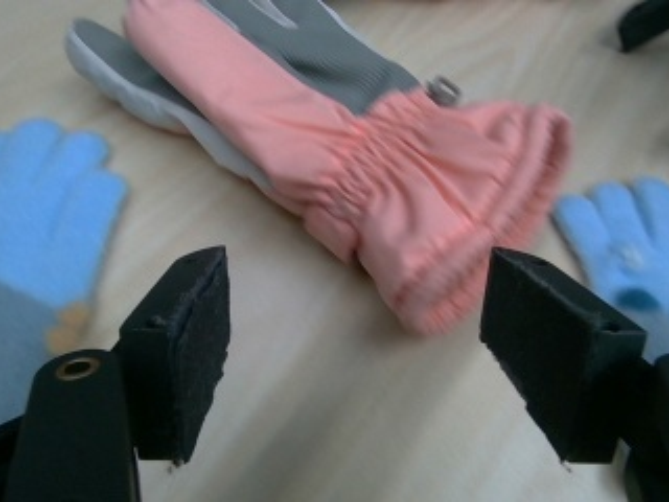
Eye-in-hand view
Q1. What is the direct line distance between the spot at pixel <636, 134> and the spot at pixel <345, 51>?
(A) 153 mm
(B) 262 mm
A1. A

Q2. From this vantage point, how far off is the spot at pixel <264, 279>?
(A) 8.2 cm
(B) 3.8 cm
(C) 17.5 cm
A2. C

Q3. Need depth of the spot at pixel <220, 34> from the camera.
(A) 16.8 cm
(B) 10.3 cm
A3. A

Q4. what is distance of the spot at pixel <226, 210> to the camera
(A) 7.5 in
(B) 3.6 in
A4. A

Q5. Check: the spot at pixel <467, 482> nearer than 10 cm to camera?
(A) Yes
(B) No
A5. B

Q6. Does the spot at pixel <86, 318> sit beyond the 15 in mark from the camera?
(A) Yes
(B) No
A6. B

